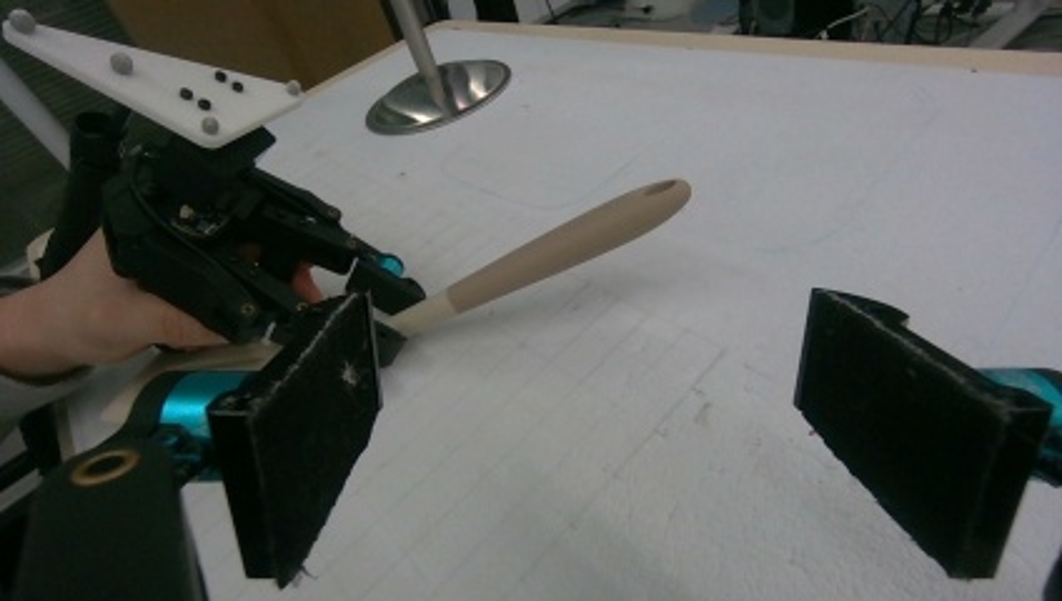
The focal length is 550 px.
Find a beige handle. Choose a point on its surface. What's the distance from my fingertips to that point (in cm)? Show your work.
Where the fingertips would meet: pixel (573, 331), depth: about 11.2 cm
Beige handle: pixel (632, 214), depth: about 21.7 cm
Ahead = object depth - fingertip depth = 21.7 - 11.2 = 10.5 cm
Right of the fingertips: about 3.2 cm
Down from the fingertips: about -4.1 cm
Distance = sqrt(ahead^2 + right^2 + down^2) = sqrt(10.5^2 + 3.2^2 + (-4.1)^2) = 11.7 cm
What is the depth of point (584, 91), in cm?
44.7
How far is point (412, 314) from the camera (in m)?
0.265
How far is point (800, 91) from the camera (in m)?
0.358
